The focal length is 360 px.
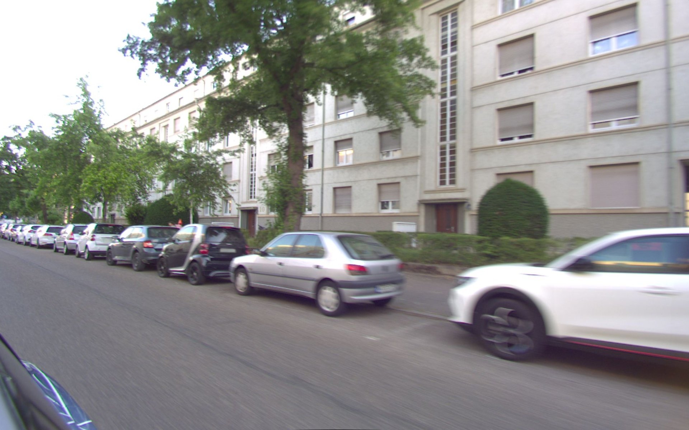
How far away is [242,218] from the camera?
30725 millimetres

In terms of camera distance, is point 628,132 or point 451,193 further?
point 451,193

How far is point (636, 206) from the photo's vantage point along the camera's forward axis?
44.0ft

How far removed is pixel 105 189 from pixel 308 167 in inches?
969

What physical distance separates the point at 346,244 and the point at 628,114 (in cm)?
1397

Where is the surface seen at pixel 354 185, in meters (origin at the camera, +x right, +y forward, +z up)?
(0.95, 22.31, 1.70)

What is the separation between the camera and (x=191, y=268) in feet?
28.9

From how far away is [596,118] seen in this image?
14337 mm

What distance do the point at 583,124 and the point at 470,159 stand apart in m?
4.72

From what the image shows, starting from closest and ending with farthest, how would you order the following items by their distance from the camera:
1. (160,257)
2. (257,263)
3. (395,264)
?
(395,264) → (257,263) → (160,257)

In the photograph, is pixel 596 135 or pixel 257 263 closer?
pixel 257 263

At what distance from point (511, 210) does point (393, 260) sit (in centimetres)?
595

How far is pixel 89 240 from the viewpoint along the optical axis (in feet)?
47.2

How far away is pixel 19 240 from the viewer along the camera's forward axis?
25186 millimetres

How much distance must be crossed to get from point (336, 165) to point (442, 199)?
8.08m

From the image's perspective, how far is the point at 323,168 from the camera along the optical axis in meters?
24.1

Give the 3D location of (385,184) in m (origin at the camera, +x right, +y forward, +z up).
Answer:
(2.69, 20.81, 1.68)

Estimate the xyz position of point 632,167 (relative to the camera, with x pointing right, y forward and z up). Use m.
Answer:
(11.09, 13.53, 1.70)

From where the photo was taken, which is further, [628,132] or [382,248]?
[628,132]

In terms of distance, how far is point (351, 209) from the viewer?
22679mm

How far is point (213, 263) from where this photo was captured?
8879mm

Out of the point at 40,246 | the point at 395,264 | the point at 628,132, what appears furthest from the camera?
the point at 40,246

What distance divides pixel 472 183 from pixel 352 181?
24.9 feet
